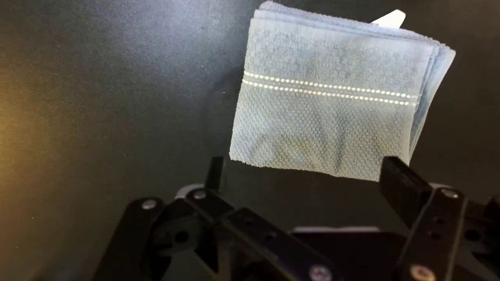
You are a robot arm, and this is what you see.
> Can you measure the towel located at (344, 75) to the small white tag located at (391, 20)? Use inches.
My estimate is 2.9 inches.
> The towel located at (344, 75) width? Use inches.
Probably around 8.7 inches.
